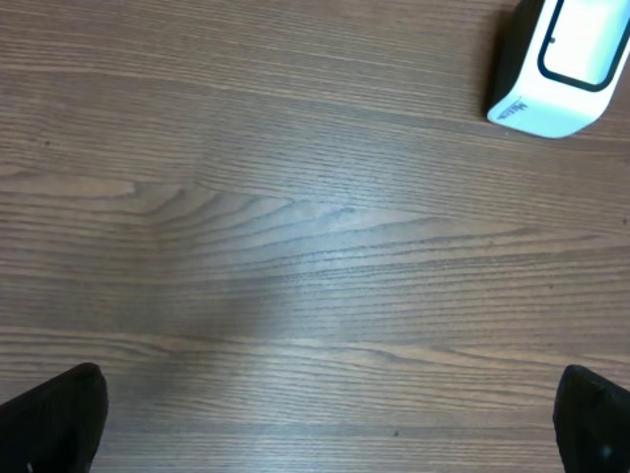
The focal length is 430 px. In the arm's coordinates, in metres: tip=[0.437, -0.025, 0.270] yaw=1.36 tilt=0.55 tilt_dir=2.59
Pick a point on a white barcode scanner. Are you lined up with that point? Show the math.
White barcode scanner: at (568, 40)
Spot straight below the gripper: (257, 295)
Gap right in the picture ~ 0.241 m
Gap up in the picture ~ 0.212 m
Picture right, in the arm's axes = (cos(yaw), sin(yaw)) = (cos(1.36), sin(1.36)) = (0.209, 0.978)
Picture up, in the arm's axes = (-sin(yaw), cos(yaw)) = (-0.978, 0.209)
Move = gap right * picture right + gap up * picture up = 0.241 * (0.209, 0.978) + 0.212 * (-0.978, 0.209) = (-0.157, 0.280) m
Goal = tip + move = (0.437, -0.025) + (-0.157, 0.280) = (0.280, 0.255) m
Length of the move = sqrt((-0.157)**2 + 0.280**2) = 0.321 m
Lined up (within 0.02 m)? 0.321 >= 0.02, so no
